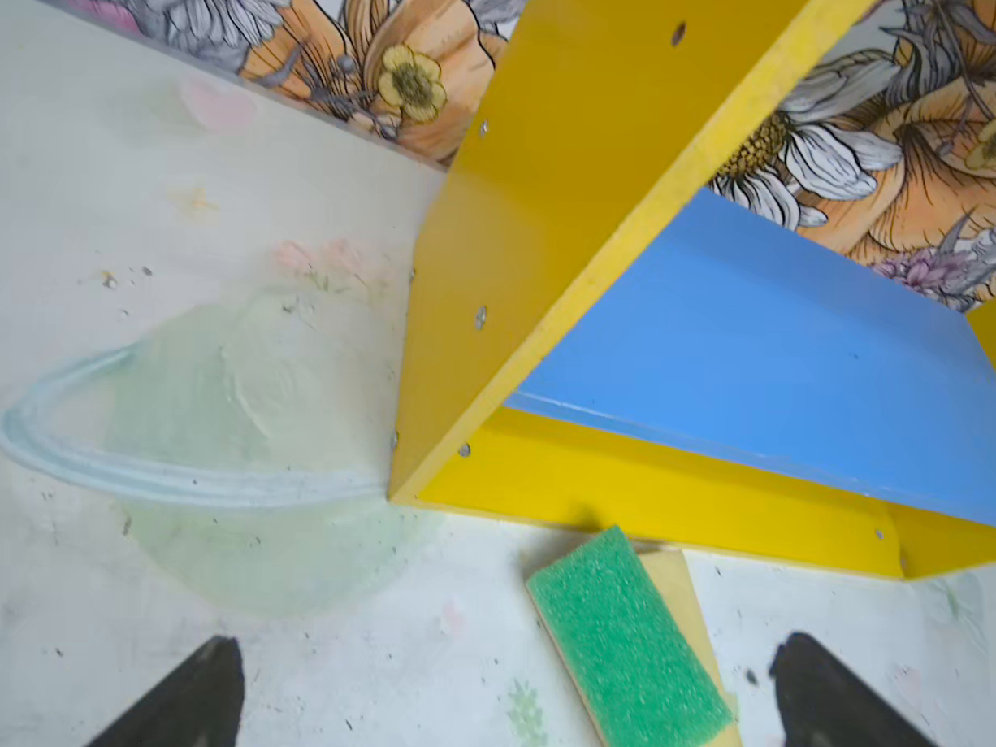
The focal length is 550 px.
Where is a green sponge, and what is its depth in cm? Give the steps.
Pixel: (647, 689)
Endpoints: (578, 689), (679, 630)
Size in the image = √((679 - 578)² + (689 - 630)²) = 117 px
Physical size ≈ 6.8 cm
Distance from the camera = focal length · physical size / size in the image = 550 · 6.8 / 117 = 32.0 cm
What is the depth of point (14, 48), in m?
0.36
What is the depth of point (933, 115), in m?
0.48
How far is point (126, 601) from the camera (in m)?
0.25
